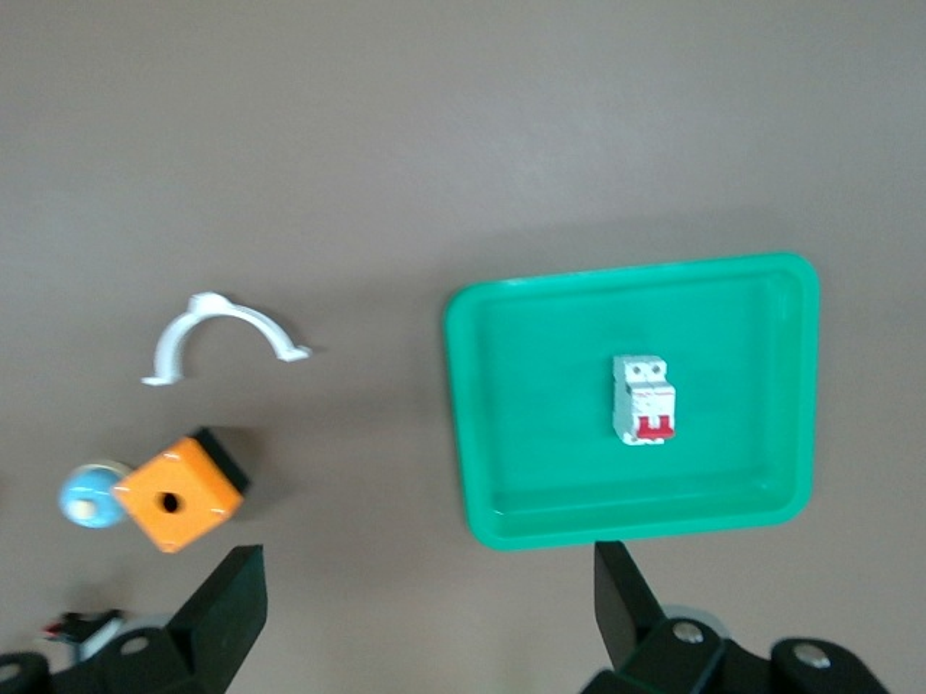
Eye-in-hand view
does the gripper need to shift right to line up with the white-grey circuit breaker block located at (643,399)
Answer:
yes
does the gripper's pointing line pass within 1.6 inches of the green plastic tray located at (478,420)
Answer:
no
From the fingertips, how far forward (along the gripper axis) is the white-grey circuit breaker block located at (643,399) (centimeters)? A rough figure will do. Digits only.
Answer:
31
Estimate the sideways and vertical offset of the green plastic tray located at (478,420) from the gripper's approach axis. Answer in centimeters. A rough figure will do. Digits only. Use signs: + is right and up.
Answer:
(3, -5)
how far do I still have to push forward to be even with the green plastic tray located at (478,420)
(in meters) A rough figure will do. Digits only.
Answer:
0.37
